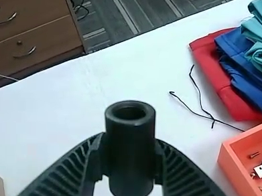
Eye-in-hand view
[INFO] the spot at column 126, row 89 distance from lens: 40cm
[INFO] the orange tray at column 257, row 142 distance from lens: 32cm
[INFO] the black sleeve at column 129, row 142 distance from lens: 13cm
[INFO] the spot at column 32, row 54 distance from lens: 129cm
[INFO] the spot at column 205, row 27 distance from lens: 44cm
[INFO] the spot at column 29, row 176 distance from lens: 36cm
